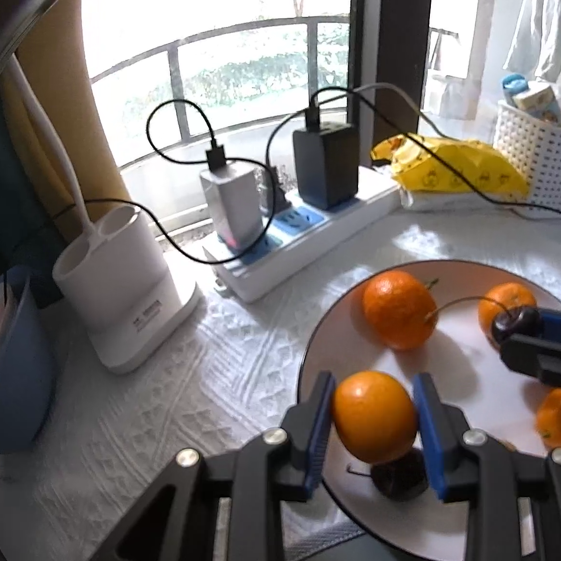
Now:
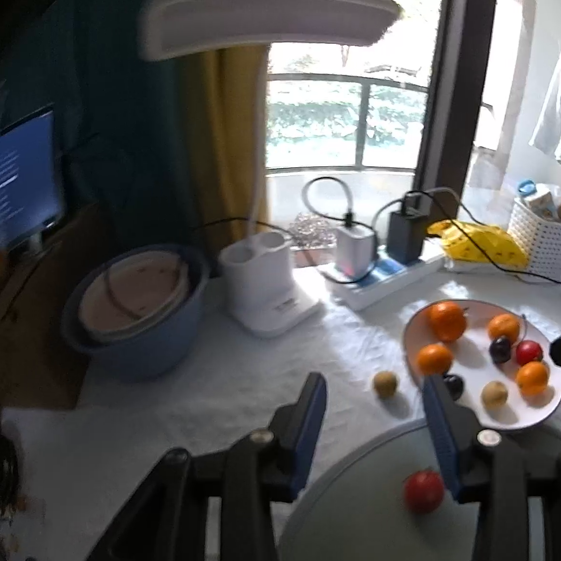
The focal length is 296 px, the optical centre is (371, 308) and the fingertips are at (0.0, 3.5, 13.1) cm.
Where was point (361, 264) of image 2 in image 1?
[246, 225]
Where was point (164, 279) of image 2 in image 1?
out of view
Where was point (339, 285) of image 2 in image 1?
[219, 266]
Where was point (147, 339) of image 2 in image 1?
out of view
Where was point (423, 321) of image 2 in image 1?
[354, 314]
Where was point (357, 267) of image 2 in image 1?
[239, 231]
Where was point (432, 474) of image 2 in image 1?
out of view
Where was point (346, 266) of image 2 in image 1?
[226, 232]
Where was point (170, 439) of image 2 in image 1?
[54, 530]
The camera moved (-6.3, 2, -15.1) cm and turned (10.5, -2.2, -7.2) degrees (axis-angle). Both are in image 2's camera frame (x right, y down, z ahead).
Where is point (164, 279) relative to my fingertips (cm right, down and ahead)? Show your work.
In image 1: out of view, so can't triangulate
Estimated depth: about 25.3 cm
Right of the camera: about -21.7 cm
Down from the camera: about -3.1 cm
Offset = (right, down, depth) - fingertips = (-21.7, -3.1, 25.3) - (0.0, 3.5, 13.1) = (-21.7, -6.6, 12.2) cm
Between the fingers? no
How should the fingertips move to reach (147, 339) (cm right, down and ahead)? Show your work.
In image 1: out of view, so can't triangulate
Estimated depth: about 18.3 cm
Right of the camera: about -17.7 cm
Down from the camera: about 2.4 cm
Offset = (right, down, depth) - fingertips = (-17.7, 2.4, 18.3) - (0.0, 3.5, 13.1) = (-17.7, -1.1, 5.2) cm
Between the fingers? no
